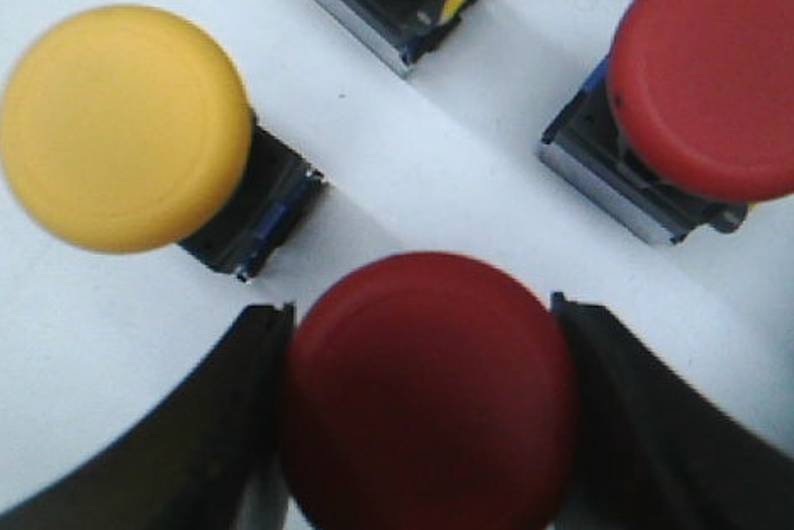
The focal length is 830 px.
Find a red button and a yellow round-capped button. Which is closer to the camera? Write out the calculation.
Red button: at (426, 418), depth: about 10.0 cm
Yellow round-capped button: at (124, 112), depth: about 12.4 cm
Depths: 10.0 < 12.4
Closer to the camera: red button
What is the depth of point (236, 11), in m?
0.205
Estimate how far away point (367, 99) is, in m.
0.201
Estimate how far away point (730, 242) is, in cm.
19.3
